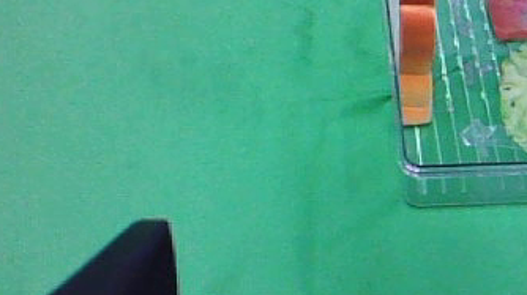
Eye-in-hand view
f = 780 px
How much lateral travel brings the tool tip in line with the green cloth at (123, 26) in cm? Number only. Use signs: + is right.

-14.2

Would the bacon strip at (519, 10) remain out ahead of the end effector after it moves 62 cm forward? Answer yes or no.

no

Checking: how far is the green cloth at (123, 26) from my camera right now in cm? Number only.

50.3

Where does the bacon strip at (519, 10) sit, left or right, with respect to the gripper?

right

